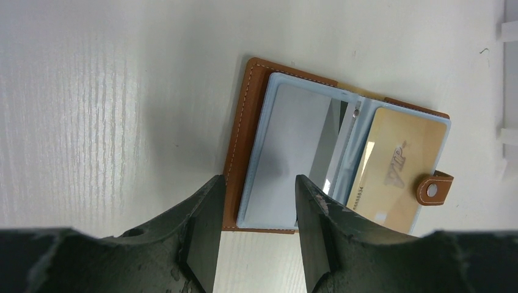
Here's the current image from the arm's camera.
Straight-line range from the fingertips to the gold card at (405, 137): 0.109 m.
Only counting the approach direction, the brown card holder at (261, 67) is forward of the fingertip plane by 0.046 m.
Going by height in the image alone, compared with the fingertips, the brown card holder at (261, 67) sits higher.
